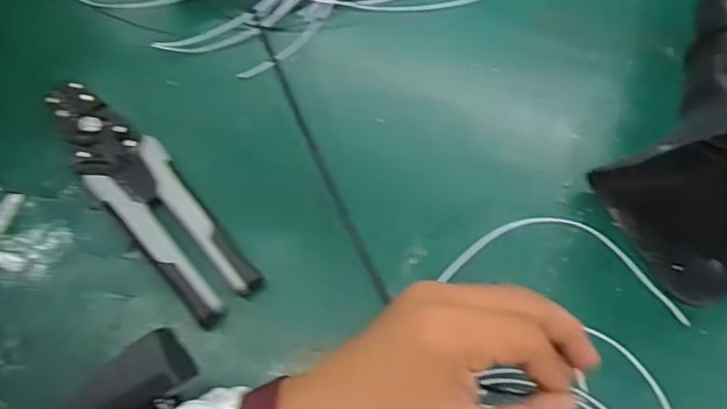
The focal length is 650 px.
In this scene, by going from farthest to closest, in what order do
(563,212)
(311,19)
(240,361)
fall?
1. (311,19)
2. (563,212)
3. (240,361)

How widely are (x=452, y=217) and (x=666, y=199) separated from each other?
0.449 feet

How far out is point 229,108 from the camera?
44.4 centimetres

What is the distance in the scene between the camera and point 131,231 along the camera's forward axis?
0.403m

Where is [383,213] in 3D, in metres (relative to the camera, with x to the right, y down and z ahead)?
(0.013, 0.006, 0.410)

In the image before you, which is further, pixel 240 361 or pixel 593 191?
pixel 593 191

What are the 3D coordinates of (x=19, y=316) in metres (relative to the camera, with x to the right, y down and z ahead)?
(-0.208, 0.067, 0.390)

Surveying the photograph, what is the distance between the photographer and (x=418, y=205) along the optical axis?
42.2 cm

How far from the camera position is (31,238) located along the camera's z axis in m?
0.405

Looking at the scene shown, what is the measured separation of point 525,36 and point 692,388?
26.5cm

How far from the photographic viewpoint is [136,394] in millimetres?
294

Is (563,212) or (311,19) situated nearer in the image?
(563,212)

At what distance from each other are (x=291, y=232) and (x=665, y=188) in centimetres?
24.3

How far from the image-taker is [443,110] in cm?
45.2

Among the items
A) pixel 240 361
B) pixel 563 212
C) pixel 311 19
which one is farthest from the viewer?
pixel 311 19

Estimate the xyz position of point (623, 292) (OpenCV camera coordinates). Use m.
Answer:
(0.162, 0.055, 0.403)

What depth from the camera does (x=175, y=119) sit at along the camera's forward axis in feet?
1.420

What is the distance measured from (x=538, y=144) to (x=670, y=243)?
0.106 m

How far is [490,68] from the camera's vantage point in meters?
0.469

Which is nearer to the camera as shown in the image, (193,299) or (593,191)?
(193,299)

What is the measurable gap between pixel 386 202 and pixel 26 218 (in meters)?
0.225

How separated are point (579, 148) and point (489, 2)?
0.135 m

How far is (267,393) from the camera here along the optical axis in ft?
1.028
